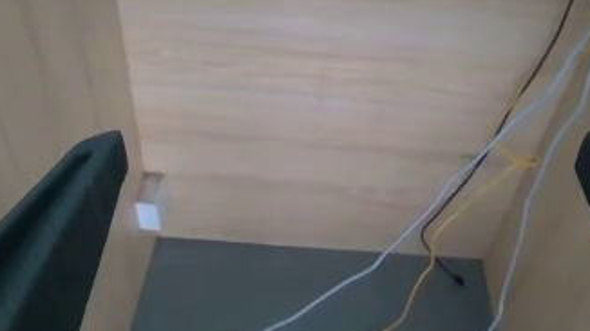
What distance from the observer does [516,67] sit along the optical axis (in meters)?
0.998

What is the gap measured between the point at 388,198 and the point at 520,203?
10.10 inches

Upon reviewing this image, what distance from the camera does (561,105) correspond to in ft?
3.363

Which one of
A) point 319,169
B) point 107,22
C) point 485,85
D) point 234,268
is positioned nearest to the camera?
point 107,22

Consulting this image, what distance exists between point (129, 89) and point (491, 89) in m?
0.621

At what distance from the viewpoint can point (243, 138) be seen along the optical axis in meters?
1.140

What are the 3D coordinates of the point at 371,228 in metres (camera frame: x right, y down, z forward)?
(0.166, 0.138, 1.307)

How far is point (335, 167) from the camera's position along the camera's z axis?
1180mm

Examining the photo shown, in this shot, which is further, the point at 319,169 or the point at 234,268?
the point at 234,268

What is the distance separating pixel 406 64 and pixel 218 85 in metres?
0.322

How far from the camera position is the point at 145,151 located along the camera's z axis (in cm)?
117.7

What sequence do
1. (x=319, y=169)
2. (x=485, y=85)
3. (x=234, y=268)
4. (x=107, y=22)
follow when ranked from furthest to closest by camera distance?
(x=234, y=268) > (x=319, y=169) > (x=485, y=85) > (x=107, y=22)

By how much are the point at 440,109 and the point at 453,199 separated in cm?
24.0

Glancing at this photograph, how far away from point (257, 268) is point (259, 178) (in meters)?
0.226

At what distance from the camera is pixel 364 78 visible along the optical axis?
1030 millimetres

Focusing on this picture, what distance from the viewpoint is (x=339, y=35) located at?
3.195 ft

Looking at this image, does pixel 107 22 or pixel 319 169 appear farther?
pixel 319 169

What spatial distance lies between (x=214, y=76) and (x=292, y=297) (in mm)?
505

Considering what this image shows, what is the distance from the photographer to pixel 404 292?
1291 mm

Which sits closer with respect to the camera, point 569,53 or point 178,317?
point 569,53

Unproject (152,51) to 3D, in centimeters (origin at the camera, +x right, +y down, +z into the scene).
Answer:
(-23.4, -18.7, 101.1)

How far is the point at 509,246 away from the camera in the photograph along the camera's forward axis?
1200 mm

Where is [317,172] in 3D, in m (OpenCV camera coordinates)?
(0.045, 0.016, 1.195)
